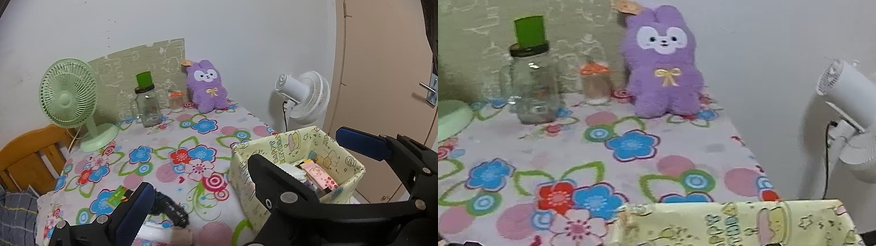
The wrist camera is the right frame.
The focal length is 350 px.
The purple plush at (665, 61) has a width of 13 cm.
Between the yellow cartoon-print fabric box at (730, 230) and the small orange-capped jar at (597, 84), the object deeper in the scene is the small orange-capped jar.
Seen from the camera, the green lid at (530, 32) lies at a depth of 55 cm.
